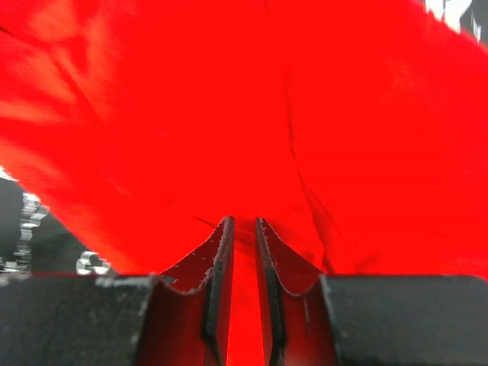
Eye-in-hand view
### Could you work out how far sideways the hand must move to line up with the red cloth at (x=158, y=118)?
Seen from the wrist camera, the red cloth at (x=158, y=118) is offset from the fingertips by 50 millimeters left.

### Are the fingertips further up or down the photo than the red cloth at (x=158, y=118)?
In the photo, the fingertips appear further down.

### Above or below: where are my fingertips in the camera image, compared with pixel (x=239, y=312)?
In the camera image, the fingertips are above pixel (x=239, y=312).

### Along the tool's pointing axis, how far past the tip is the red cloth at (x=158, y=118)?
To be level with the red cloth at (x=158, y=118), the gripper must still advance 62 millimeters.

